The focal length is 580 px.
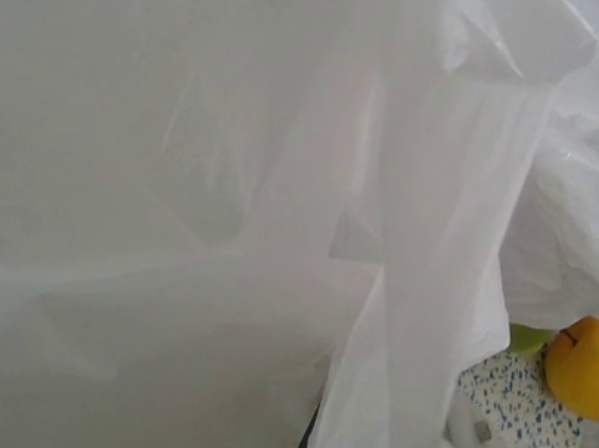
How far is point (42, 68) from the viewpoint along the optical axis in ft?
0.80

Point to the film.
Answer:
[176,220]

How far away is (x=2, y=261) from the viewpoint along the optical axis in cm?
22.3

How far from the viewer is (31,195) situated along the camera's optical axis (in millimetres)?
234

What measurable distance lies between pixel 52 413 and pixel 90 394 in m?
0.01

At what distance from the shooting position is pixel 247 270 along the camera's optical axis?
28.1cm

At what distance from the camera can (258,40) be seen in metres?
0.31

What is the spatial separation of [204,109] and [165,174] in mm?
40

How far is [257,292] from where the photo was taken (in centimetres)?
28.1

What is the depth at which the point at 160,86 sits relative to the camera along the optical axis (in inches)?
10.88

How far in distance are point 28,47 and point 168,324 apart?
0.13 metres

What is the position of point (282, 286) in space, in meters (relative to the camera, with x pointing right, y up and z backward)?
(-0.008, -0.031, -0.287)

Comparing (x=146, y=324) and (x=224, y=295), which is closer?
(x=146, y=324)

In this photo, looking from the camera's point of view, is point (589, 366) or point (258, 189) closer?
point (258, 189)

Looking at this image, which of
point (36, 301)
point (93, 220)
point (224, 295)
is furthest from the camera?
point (224, 295)

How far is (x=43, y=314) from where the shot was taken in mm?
225

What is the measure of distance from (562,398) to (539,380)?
2.0 centimetres

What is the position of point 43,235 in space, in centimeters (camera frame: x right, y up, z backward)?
(-9.9, -0.4, -23.4)
